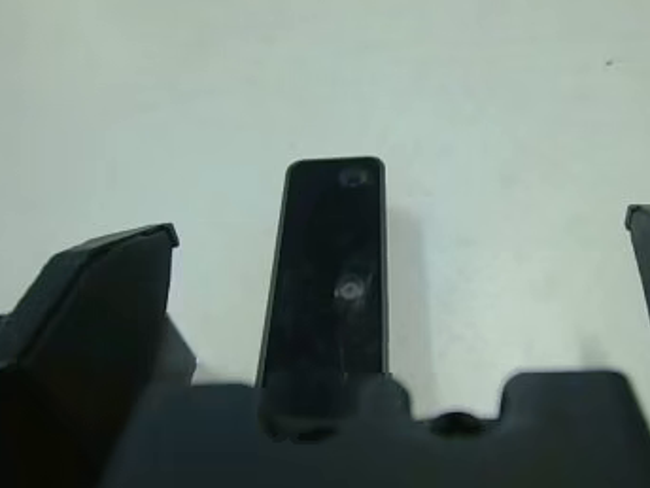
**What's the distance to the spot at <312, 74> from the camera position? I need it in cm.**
Measured from the camera, the spot at <312, 74> is 21.6 cm away.

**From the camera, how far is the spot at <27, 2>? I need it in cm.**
The estimated depth of the spot at <27, 2> from the camera is 28.0 cm.

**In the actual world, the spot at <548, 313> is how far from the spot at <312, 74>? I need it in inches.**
The segment joining the spot at <548, 313> and the spot at <312, 74> has a length of 5.1 in.

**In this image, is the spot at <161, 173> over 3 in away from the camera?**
yes

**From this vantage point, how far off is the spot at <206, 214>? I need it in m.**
Relative to the camera, the spot at <206, 214> sits at a depth of 0.175 m.

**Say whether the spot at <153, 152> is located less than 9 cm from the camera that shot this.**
no

